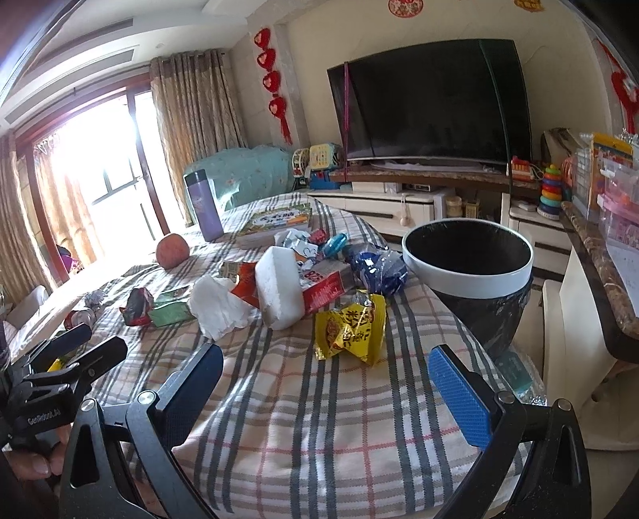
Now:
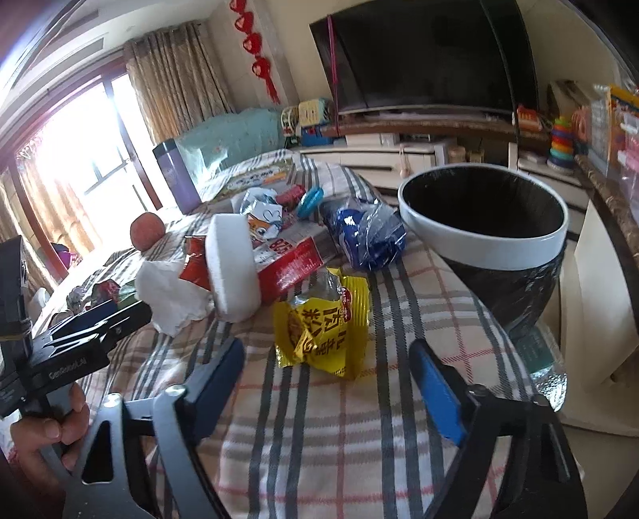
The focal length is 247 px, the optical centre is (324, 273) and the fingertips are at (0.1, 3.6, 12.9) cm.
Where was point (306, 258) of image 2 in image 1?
[333, 286]
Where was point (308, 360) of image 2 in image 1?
[346, 346]
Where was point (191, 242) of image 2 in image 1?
[238, 265]
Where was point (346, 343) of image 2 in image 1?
[369, 339]
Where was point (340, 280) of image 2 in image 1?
[368, 296]
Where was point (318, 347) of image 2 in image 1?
[355, 335]
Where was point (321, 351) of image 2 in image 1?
[356, 339]
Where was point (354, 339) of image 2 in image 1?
[374, 337]
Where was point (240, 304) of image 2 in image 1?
[289, 314]
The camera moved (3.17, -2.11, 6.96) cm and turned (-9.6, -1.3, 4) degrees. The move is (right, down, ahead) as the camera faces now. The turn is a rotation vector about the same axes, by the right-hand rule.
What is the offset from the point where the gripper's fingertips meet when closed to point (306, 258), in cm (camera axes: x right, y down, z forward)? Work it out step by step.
Same point in image 1: (333, 286)
Lens distortion: small
Corrected for the turn = (333, 286) rotated by (9.6, 1.3, -4) degrees = (338, 244)
Parallax in x = 338 - 306 = 32 px
Pixels from centre = 338 - 324 = 14 px
Depth = (focal length · move right - pixels from centre · move ahead) / parallax = (247 · 3.17 - 14 · 6.96) / 32 = (782.99 - 97.44) / 32 = 685.55 / 32 = 21.4 cm
Right of the camera = (x - centre x) · depth / focal length = (306 - 324) · 21.4 / 247 = -1.6 cm
Down from the camera = (y - centre y) · depth / focal length = (258 - 273) · 21.4 / 247 = -1.3 cm
Offset = (right, down, depth) - fingertips = (-1.6, -1.3, 21.4) - (0.1, 3.6, 12.9) = (-1.7, -4.9, 8.5) cm
Between the fingers? no
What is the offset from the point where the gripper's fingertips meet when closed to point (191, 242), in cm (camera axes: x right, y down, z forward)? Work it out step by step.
Same point in image 1: (238, 265)
Lens distortion: too large to triangulate
Depth ≈ 22.1 cm
Right of the camera ≈ -13.3 cm
Down from the camera ≈ -3.2 cm
Offset = (right, down, depth) - fingertips = (-13.3, -3.2, 22.1) - (0.1, 3.6, 12.9) = (-13.4, -6.8, 9.2) cm
Between the fingers? no
